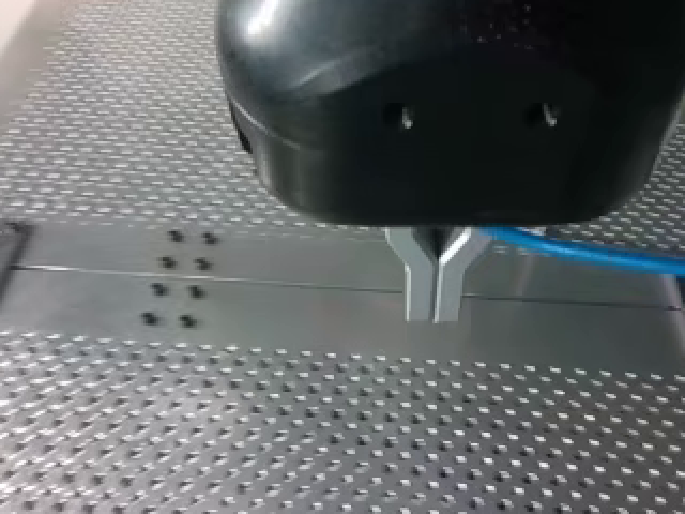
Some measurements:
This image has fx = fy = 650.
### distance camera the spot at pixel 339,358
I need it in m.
0.518 meters

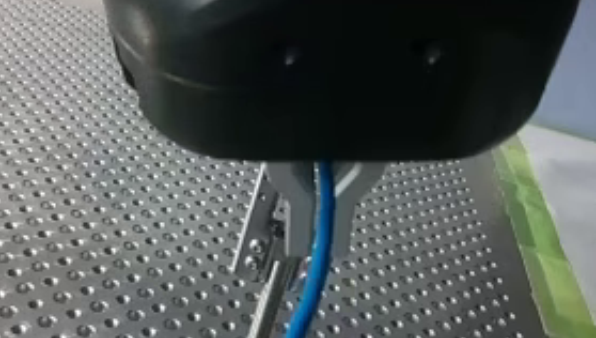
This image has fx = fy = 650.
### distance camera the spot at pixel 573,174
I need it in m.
0.714 meters

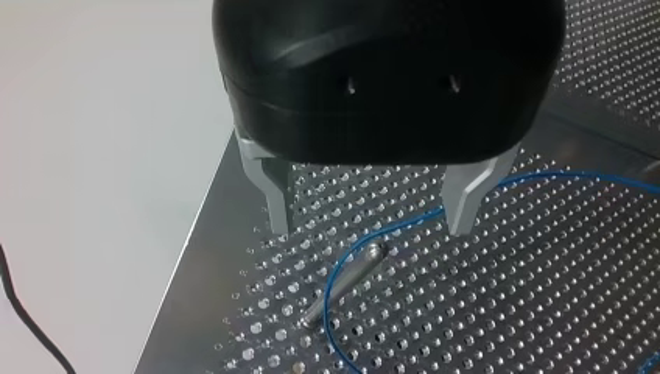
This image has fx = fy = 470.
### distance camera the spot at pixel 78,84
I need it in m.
0.424 meters

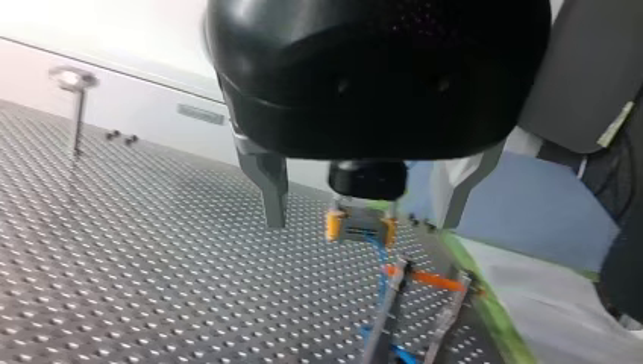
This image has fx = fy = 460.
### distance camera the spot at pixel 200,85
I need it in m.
1.239 meters

